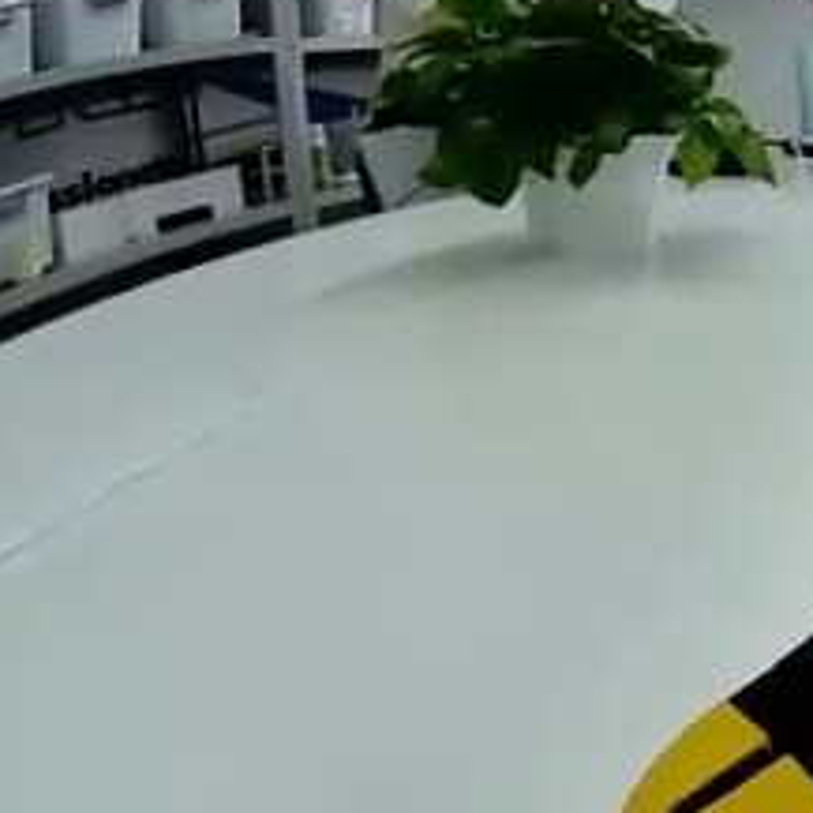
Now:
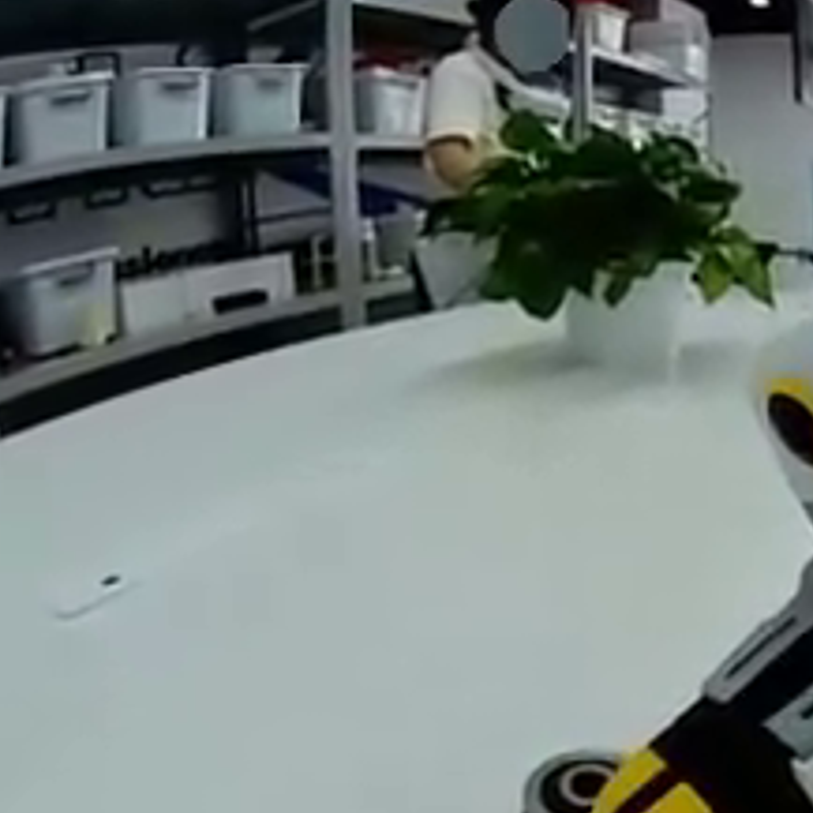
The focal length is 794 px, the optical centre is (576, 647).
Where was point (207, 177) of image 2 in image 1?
[147, 95]
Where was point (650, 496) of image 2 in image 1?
[633, 416]
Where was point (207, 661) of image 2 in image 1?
[20, 706]
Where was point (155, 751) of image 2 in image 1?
out of view
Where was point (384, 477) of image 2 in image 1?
[289, 406]
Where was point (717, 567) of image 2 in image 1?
[734, 522]
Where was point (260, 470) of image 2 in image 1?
[145, 407]
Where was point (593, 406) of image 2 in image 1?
[558, 303]
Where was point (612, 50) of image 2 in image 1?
out of view
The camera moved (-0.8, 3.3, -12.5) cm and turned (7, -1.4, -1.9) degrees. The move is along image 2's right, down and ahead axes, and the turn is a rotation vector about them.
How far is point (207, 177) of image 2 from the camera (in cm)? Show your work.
Match in image 1: (147, 95)
Lens distortion: too large to triangulate
Estimated depth ≈ 232.7 cm
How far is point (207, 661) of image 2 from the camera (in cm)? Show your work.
Match in image 1: (20, 706)
Lens distortion: too large to triangulate
Estimated depth ≈ 34.0 cm
